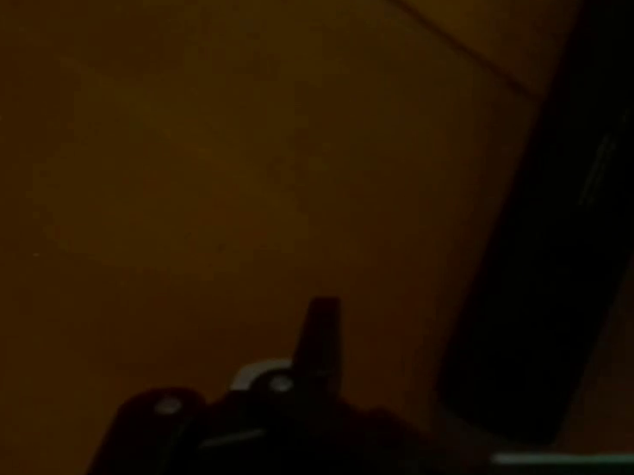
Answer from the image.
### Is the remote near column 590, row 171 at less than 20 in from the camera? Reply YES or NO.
YES.

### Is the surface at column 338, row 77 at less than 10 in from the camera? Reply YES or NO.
YES.

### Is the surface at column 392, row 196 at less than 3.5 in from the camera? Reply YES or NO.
NO.

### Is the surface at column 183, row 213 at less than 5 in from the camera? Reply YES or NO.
NO.

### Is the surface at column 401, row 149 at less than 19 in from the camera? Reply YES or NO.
YES.

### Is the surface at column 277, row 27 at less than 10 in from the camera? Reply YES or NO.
YES.

